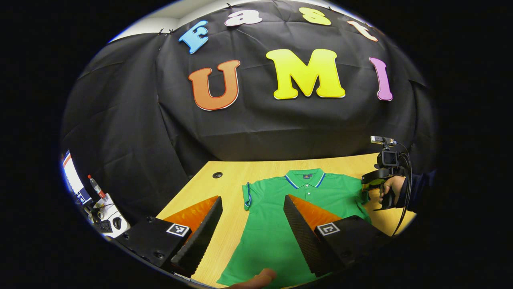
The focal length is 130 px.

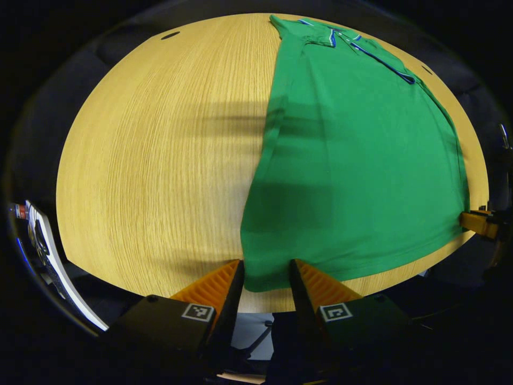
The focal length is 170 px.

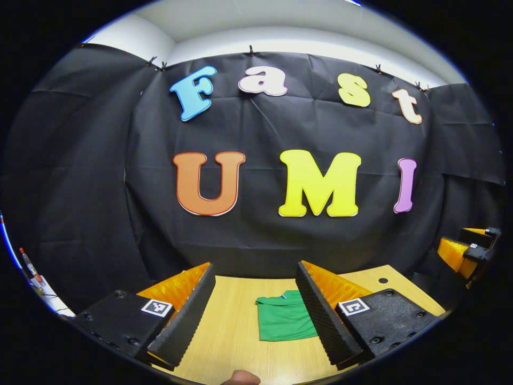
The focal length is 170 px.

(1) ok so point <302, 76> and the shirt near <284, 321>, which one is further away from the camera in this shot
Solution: Point <302, 76> sits farther back.
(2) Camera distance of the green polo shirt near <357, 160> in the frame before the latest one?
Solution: Looks like 13.1 cm.
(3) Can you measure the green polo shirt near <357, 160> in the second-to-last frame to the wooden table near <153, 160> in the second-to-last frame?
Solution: Just about 18.6 cm.
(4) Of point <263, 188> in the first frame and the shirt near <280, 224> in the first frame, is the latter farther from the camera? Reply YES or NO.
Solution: NO
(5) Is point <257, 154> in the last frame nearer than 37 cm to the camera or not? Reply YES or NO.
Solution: NO
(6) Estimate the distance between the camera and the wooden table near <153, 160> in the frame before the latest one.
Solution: The wooden table near <153, 160> in the frame before the latest one sits about 13.8 cm away.
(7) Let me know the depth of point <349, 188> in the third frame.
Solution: Estimated at 62.1 cm.
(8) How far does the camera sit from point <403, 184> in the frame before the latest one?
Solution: Looks like 12.7 cm.
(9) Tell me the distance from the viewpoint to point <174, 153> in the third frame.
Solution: The depth is 65.8 cm.
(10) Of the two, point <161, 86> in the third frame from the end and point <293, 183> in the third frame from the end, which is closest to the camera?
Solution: That's point <293, 183> in the third frame from the end.
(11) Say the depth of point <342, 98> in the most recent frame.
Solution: The depth is 61.0 cm.
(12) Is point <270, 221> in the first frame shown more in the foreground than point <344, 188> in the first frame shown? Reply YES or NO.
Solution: YES
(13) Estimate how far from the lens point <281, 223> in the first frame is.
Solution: 29.1 cm, roughly.
